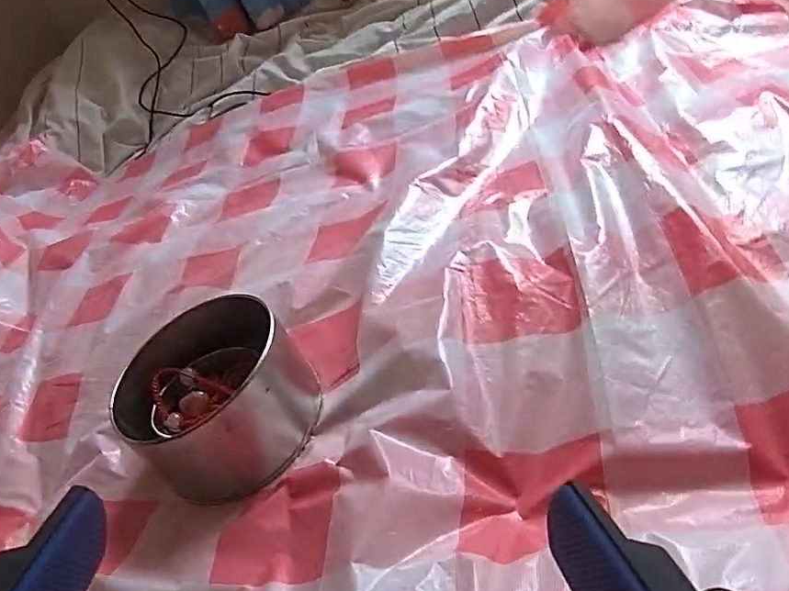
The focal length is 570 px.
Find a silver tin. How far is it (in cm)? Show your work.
Pixel: (219, 461)
Edges: (153, 467), (287, 334)
Span in pixels = √((287 − 153)² + (467 − 334)²) = 189 px
Physical span ≈ 8.8 cm
Depth = focal length × physical span / span in pixels = 570 × 8.8 / 189 = 26.5 cm
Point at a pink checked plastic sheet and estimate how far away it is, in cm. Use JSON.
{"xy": [709, 241], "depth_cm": 21.8}
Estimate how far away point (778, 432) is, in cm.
15.7
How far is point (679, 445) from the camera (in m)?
0.176
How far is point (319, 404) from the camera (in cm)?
27.8
